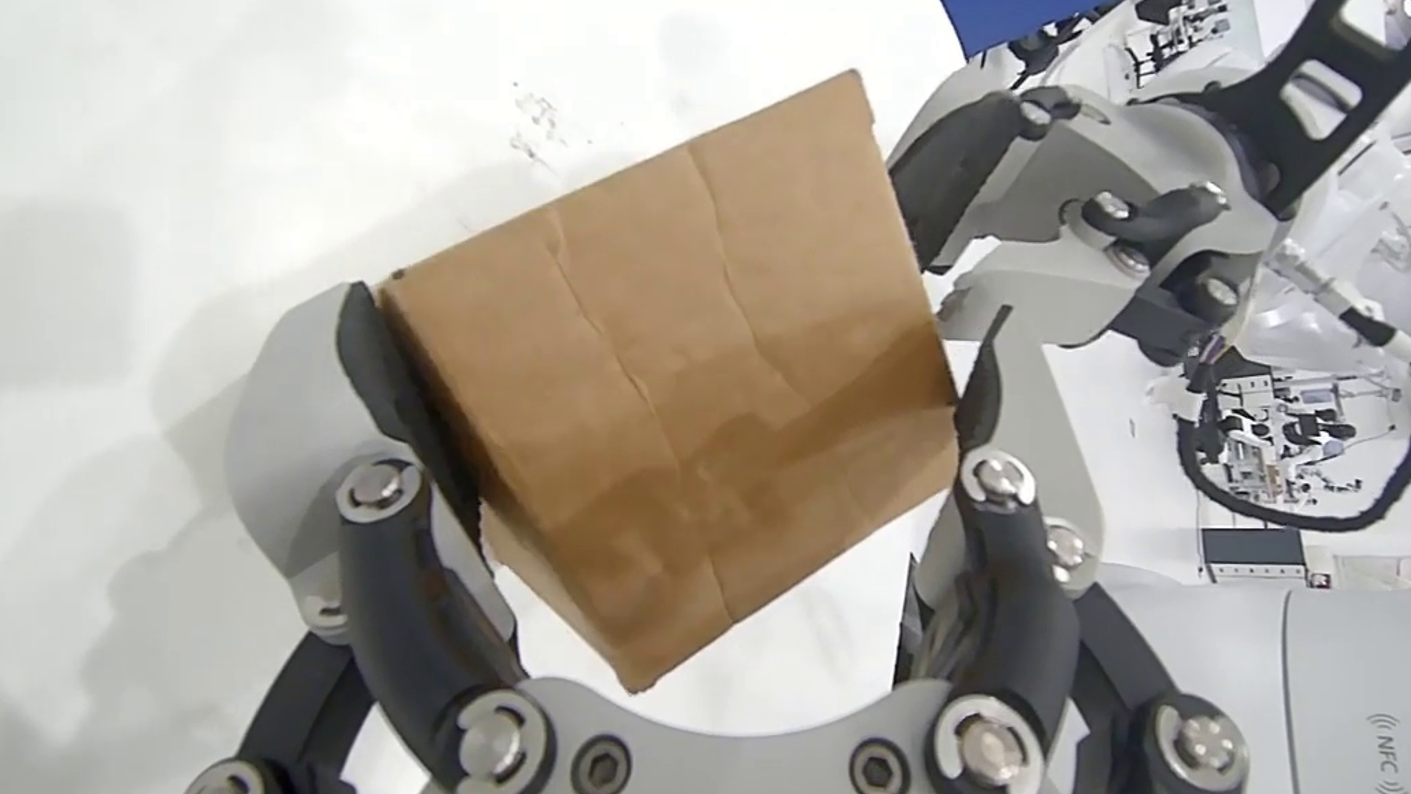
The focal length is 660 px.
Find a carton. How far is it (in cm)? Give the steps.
Pixel: (671, 349)
Opposite edges: (485, 496), (925, 296)
Size in pixels = sqrt((925 - 485)^2 + (496 - 296)^2) = 483 px
Real size: about 8.3 cm
Depth = focal length * real size / size in pixels = 660 * 8.3 / 483 = 11.3 cm
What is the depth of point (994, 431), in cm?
9.5
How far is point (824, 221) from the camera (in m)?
0.112
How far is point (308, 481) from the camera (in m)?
0.083
